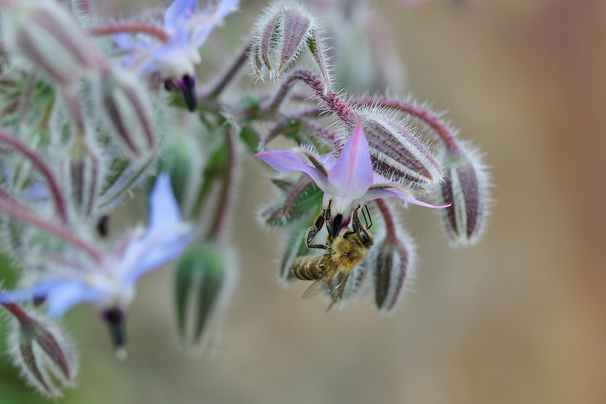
Q: Tell me the distance between the camera and the drooping bud at (202, 293). Measure in inches. Leave out the unit.
A: 5.6
Q: how far away is the flower star shape at (342, 175) from the camera in this shot
Measure in inches. Leave out the unit.
A: 4.0
Q: What's the z-distance of the surface at (21, 158) from the camera in inches? Leave out the unit.
A: 4.0
